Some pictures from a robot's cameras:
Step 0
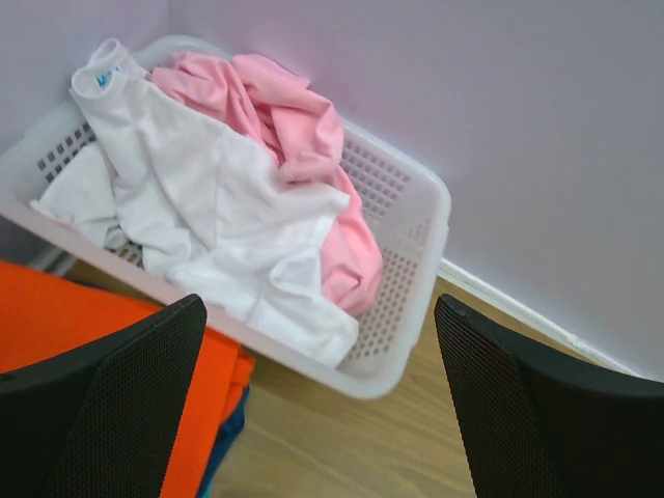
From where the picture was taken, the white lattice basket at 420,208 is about 17.6 in away.
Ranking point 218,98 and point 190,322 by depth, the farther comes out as point 218,98.
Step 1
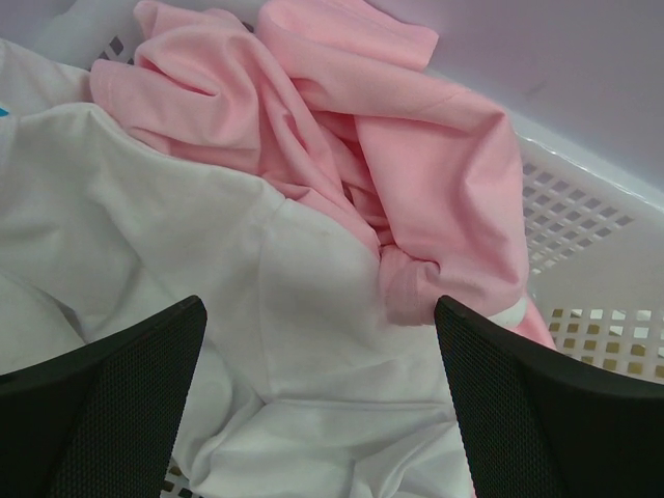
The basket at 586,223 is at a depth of 9.2 in.
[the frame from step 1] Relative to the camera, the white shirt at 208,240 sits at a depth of 7.2 in.
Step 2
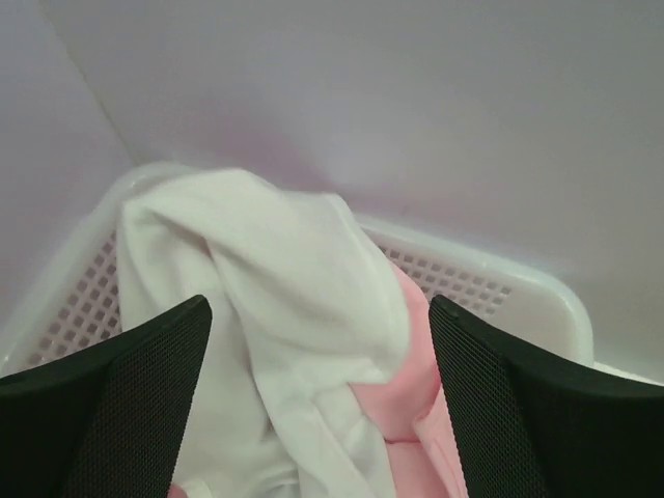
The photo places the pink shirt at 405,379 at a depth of 10.0 in.
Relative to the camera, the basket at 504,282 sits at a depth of 11.0 in.
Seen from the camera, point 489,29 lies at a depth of 5.8 in.
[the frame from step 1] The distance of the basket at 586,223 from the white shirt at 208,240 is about 8.2 in.
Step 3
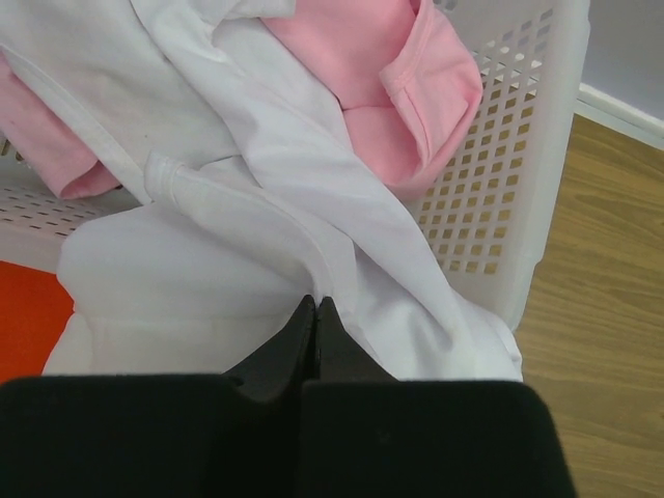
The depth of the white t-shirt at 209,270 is 6.0 in.
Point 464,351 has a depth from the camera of 7.0 in.
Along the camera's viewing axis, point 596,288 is 13.7 in out.
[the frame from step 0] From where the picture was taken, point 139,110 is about 14.5 in away.
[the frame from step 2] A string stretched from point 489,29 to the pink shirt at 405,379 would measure 7.6 in.
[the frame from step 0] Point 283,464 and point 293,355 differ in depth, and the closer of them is point 293,355.
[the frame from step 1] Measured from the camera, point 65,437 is 2.9 in away.
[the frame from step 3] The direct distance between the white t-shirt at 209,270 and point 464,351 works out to 4.5 in.
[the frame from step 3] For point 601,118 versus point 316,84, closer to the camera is point 316,84.
